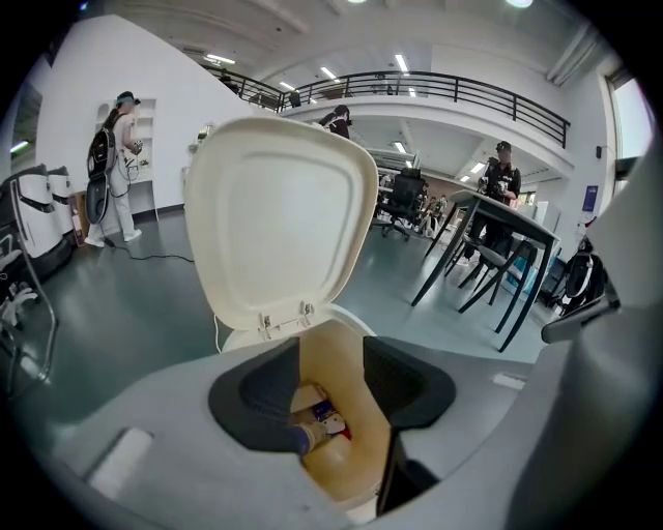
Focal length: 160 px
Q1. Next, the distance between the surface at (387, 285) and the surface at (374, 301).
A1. approx. 25.7 centimeters

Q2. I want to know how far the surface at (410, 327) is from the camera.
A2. approx. 76.7 centimeters

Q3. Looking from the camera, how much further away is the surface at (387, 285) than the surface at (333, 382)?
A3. approx. 78.0 centimeters

